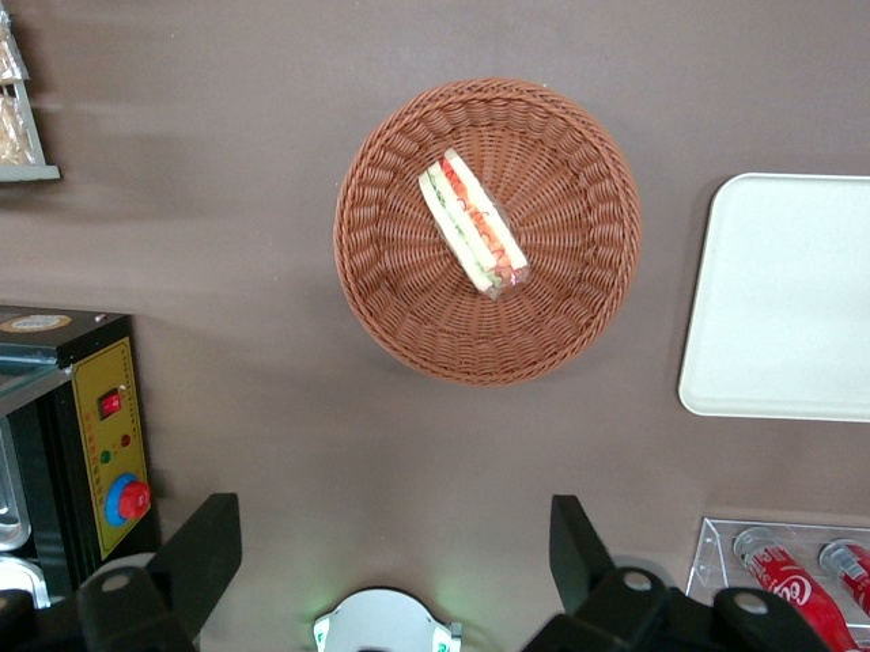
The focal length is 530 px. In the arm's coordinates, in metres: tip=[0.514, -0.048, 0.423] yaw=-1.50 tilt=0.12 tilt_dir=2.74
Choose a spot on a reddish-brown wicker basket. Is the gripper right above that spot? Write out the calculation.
Reddish-brown wicker basket: pixel (541, 155)
Spot straight below the gripper: (446, 276)
Offset right in the picture ~ 0.095 m
Offset up in the picture ~ 0.121 m
Picture right, in the arm's axes = (cos(yaw), sin(yaw)) = (cos(-1.50), sin(-1.50)) = (0.071, -0.997)
Picture up, in the arm's axes = (-sin(yaw), cos(yaw)) = (0.997, 0.071)
Move = offset right * picture right + offset up * picture up = 0.095 * (0.071, -0.997) + 0.121 * (0.997, 0.071) = (0.127, -0.086) m
Goal = tip + move = (0.514, -0.048) + (0.127, -0.086) = (0.641, -0.134) m
Length of the move = sqrt(0.127**2 + (-0.086)**2) = 0.153 m
Lined up (within 0.02 m)? 0.153 >= 0.02, so no
